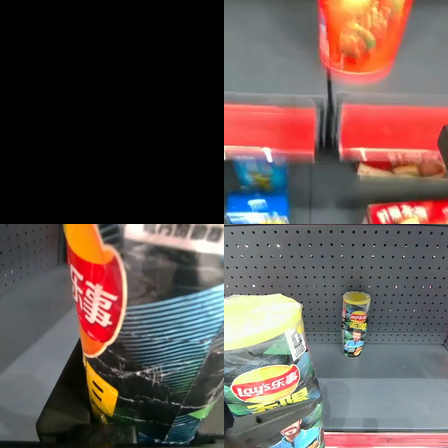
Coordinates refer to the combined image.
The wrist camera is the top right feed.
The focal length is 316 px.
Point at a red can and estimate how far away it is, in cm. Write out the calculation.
Pixel: (365, 18)
Edge pixels: (319, 26), (404, 26)
Span in the image = 404 - 319 = 85 px
Physical span ≈ 6.2 cm
Distance = focal length · physical span / span in the image = 316 · 6.2 / 85 = 23.0 cm
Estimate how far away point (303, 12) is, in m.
0.309
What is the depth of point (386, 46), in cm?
23.7
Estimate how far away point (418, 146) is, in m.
0.252
